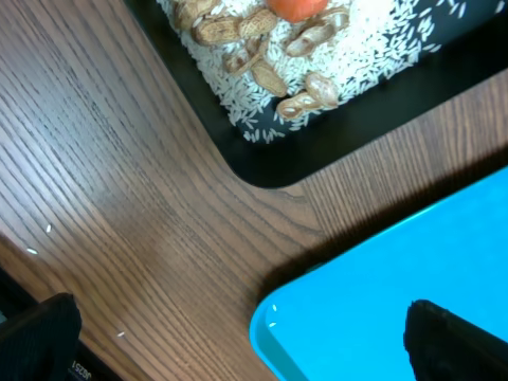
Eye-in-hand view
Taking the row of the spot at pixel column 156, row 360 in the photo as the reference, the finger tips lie above it.
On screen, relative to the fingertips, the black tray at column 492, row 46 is higher.
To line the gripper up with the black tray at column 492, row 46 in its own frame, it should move 12.4 centimetres to the right and 6.3 centimetres up.
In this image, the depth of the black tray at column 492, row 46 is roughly 16.9 centimetres.
